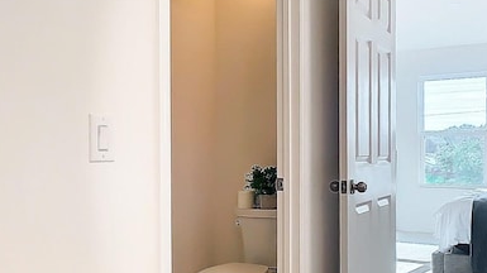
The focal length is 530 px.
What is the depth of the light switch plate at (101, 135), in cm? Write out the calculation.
Endpoints: (102, 115), (101, 162)
True span ≈ 12.1 cm
Span in the image = √((102 − 101)² + (162 − 115)²) = 47 px
Depth = focal length × true span ÷ span in the image = 530 × 12.1 ÷ 47 = 136.4 cm
